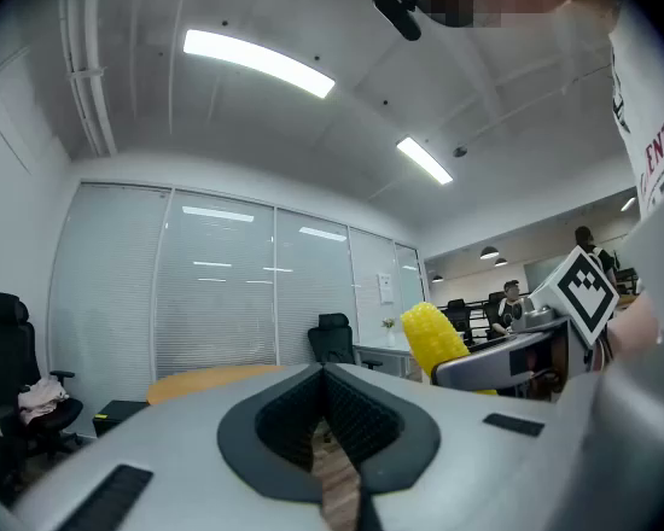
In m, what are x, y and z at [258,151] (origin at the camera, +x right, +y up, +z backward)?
(-0.915, 1.479, -2.036)

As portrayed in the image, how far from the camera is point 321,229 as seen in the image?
2.243 meters

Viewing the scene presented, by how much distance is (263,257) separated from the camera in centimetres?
172.6

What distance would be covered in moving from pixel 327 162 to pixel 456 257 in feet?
15.295

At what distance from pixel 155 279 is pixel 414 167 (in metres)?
3.827

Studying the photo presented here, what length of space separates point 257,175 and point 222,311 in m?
1.570

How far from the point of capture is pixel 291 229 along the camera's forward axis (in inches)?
78.45

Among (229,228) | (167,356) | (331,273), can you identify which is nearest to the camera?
(167,356)

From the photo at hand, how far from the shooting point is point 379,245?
2.853m

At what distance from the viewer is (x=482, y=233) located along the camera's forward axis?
2708 millimetres

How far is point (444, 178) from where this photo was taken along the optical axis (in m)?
2.210

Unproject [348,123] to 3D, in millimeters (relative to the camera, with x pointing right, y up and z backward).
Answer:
(245, 1979, -2199)

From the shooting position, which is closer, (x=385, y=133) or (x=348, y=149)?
(x=385, y=133)

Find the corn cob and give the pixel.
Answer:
(434, 339)

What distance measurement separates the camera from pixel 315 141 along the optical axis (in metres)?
2.447

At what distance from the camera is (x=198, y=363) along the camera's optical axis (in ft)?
3.745

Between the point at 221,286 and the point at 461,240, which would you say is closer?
the point at 221,286

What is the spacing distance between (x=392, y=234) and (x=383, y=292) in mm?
1176
